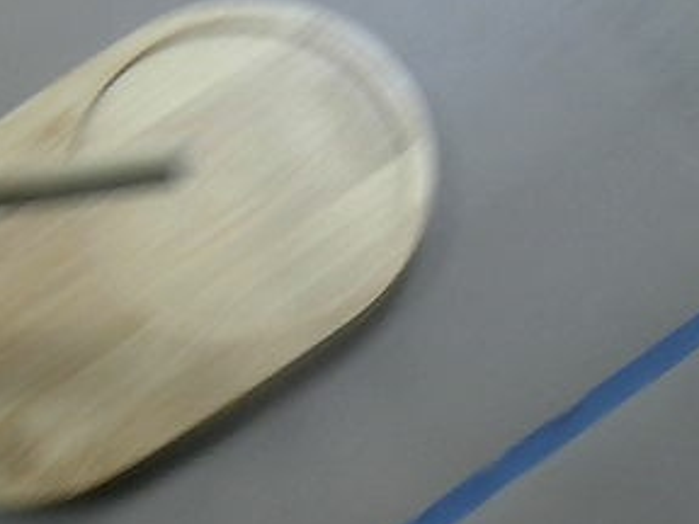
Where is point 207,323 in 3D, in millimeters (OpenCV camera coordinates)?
(-49, 21, 386)

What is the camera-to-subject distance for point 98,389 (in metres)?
0.374

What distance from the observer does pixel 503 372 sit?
0.390 meters

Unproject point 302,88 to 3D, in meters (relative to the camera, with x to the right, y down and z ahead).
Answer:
(-0.018, -0.063, 0.425)

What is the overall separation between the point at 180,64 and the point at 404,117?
85mm

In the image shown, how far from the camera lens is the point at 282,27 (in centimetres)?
44.3

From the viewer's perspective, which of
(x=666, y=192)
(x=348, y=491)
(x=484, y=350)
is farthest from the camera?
(x=666, y=192)

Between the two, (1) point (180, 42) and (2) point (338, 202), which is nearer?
(2) point (338, 202)

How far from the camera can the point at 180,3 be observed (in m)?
0.448

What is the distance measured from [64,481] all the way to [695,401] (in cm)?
21.4

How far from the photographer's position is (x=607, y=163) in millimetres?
426

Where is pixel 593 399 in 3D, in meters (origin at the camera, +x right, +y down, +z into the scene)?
(0.083, 0.047, 0.386)

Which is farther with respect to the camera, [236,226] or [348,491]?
[236,226]

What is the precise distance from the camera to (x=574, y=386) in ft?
1.275

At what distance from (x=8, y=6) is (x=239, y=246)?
0.452 feet

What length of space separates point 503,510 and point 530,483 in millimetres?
13

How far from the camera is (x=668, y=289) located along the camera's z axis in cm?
40.6

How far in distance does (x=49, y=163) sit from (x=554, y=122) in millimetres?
186

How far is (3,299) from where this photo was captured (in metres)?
0.386

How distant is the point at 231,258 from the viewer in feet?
1.300

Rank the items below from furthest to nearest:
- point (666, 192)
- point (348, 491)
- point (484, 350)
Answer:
point (666, 192) → point (484, 350) → point (348, 491)

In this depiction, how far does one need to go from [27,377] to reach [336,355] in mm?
105
